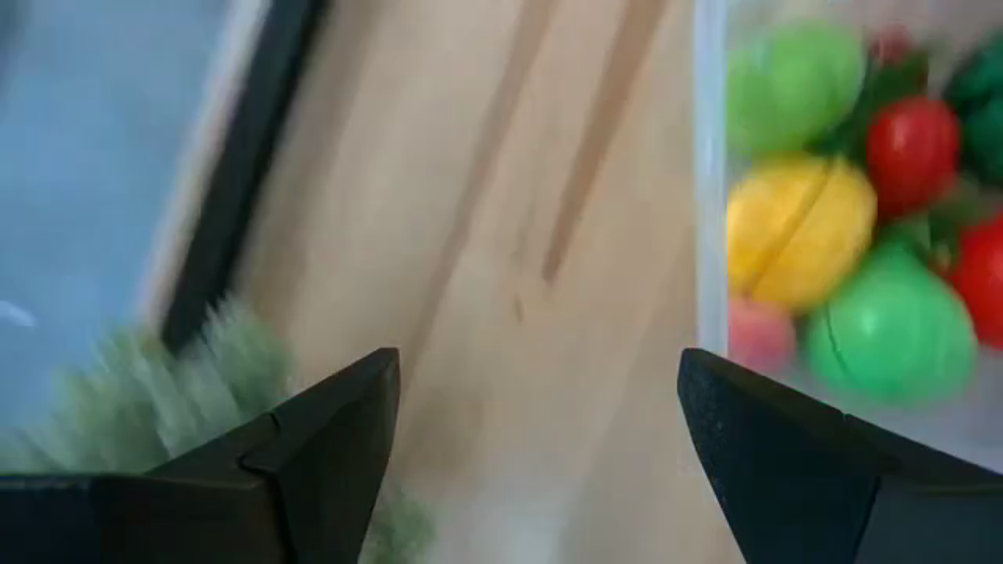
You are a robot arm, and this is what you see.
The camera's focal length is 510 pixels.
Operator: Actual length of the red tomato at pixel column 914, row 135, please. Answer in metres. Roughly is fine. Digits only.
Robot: 0.04
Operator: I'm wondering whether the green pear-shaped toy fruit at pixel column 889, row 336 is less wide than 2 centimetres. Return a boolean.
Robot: false
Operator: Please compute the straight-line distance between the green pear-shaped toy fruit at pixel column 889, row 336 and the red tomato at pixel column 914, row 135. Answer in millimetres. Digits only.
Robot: 65
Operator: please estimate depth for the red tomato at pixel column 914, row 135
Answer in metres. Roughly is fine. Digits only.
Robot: 0.16
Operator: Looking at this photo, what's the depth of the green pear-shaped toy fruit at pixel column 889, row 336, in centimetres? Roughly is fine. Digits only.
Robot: 16
